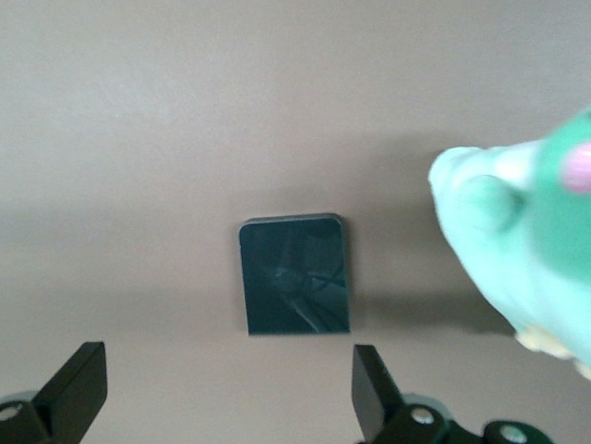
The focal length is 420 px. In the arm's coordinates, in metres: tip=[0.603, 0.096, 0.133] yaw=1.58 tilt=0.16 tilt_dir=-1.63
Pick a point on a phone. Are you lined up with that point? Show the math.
Phone: at (295, 276)
Where the gripper would land: (273, 267)
Offset right in the picture ~ 0.015 m
Offset up in the picture ~ -0.006 m
Picture right, in the arm's axes = (cos(yaw), sin(yaw)) = (cos(1.58), sin(1.58)) = (-0.009, 1.000)
Picture up, in the arm's axes = (-sin(yaw), cos(yaw)) = (-1.000, -0.009)
Move = offset right * picture right + offset up * picture up = 0.015 * (-0.009, 1.000) + (-0.006) * (-1.000, -0.009) = (0.006, 0.015) m
Target = tip + move = (0.603, 0.096) + (0.006, 0.015) = (0.609, 0.111) m
Distance to move = sqrt(0.006**2 + 0.015**2) = 0.016 m
Lined up (within 0.02 m)? 0.016 < 0.02, so yes
